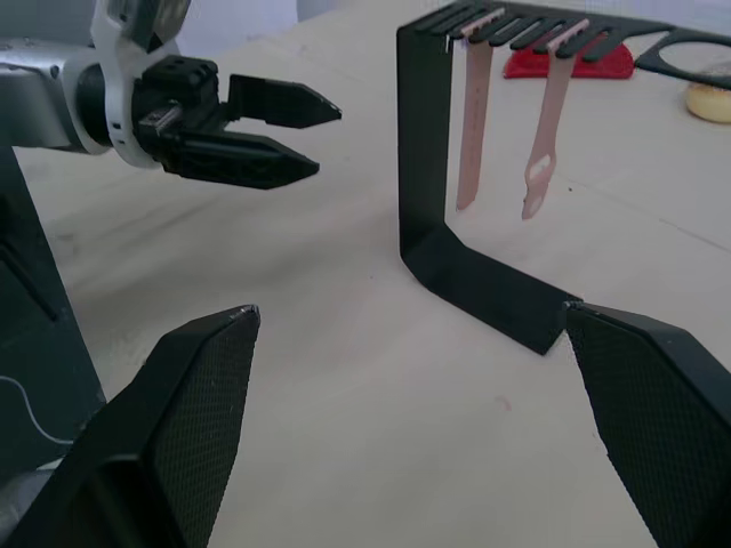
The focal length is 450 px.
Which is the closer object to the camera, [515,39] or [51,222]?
[515,39]

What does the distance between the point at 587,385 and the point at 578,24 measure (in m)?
0.161

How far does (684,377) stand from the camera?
0.064 metres

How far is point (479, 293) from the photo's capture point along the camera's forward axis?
311 mm

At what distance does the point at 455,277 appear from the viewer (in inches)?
12.73

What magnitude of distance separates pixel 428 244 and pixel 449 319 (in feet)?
0.214

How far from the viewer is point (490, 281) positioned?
317 mm

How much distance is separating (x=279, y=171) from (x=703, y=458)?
0.218 m

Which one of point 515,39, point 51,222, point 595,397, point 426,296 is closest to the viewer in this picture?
point 595,397

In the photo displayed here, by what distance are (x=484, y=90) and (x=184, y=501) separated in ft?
0.771

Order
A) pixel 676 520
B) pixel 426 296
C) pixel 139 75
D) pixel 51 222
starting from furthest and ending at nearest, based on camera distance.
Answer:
1. pixel 51 222
2. pixel 426 296
3. pixel 139 75
4. pixel 676 520

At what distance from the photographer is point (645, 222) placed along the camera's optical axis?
351mm

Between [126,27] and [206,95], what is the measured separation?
50 mm

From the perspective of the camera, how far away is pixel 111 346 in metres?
0.317

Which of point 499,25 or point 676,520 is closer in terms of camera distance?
point 676,520

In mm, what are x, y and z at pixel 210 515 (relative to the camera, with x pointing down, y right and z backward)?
(40, -25, -72)

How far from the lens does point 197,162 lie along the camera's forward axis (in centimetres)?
24.5

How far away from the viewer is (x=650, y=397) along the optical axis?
71 millimetres

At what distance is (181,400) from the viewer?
0.204 ft

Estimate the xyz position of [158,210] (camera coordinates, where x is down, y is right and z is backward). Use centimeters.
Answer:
(-5.7, -19.5, -42.2)

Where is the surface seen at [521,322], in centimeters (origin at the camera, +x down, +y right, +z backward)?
(3.3, 10.1, -29.1)

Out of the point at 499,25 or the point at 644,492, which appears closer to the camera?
the point at 644,492

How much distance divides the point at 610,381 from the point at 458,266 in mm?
249
